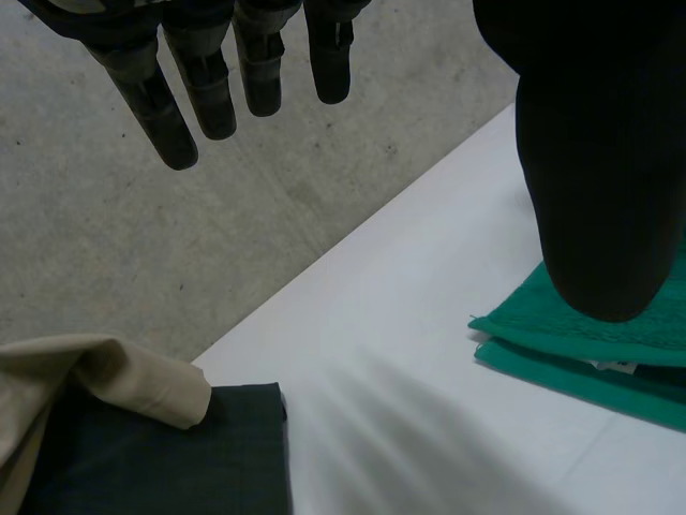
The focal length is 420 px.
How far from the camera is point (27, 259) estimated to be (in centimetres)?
55.3

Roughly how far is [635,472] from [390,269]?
0.337 metres

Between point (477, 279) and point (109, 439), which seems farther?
point (477, 279)

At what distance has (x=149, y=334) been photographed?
2.042 ft

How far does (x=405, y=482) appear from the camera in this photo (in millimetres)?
242

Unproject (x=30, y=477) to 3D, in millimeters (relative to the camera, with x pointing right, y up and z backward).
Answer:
(-170, -117, -226)

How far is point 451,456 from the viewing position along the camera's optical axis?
239 mm

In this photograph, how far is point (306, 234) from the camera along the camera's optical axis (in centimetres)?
70.5

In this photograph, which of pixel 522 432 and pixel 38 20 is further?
pixel 38 20

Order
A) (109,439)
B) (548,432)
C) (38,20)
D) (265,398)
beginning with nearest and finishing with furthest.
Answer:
1. (548,432)
2. (109,439)
3. (265,398)
4. (38,20)

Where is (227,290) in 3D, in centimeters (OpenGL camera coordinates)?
(-18.3, -4.6, -66.3)

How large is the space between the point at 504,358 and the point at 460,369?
32mm

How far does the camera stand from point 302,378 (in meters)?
0.405

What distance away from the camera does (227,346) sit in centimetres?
61.5

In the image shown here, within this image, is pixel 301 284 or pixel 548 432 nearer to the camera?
pixel 548 432

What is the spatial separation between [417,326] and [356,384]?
7.2 centimetres

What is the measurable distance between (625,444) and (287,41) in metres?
0.674

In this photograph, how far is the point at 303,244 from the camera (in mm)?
705

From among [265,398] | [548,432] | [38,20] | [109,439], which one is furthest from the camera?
[38,20]

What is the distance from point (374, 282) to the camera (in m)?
0.493

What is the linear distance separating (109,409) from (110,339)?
0.061 metres

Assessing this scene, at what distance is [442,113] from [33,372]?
0.742 meters

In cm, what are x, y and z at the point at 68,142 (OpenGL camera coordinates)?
(-37.0, 15.9, -55.9)
